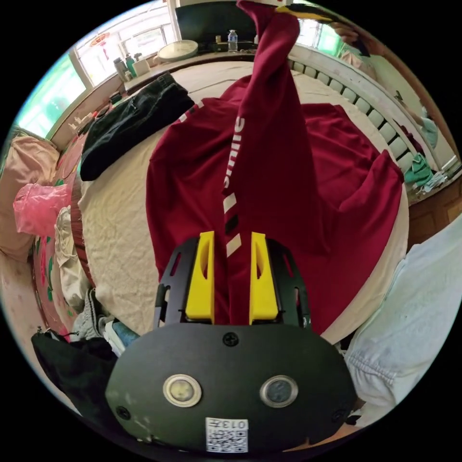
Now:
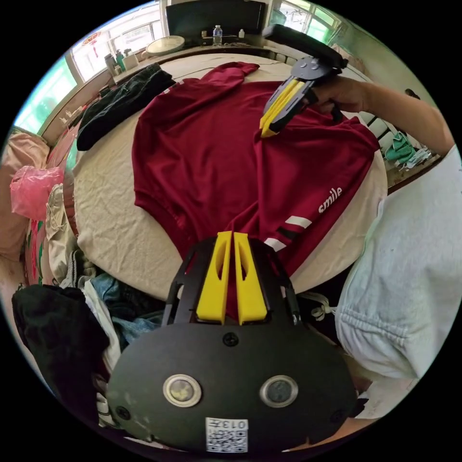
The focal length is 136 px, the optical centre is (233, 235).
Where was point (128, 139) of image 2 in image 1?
[140, 179]
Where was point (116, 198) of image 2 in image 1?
[133, 260]
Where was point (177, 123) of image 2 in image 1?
[198, 166]
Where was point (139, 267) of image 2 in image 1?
hidden
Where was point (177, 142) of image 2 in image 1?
[201, 198]
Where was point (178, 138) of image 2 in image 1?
[201, 192]
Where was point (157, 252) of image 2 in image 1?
hidden
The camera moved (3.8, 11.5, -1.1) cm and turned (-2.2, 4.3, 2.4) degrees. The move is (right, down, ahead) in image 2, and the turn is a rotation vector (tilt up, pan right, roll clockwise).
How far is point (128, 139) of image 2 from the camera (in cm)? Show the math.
Match in image 1: (140, 179)
Lens distortion: too large to triangulate
Depth by eye ≈ 21.8 cm
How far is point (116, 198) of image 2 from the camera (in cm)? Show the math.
Match in image 1: (133, 260)
Lens distortion: too large to triangulate
Depth by eye ≈ 19.7 cm
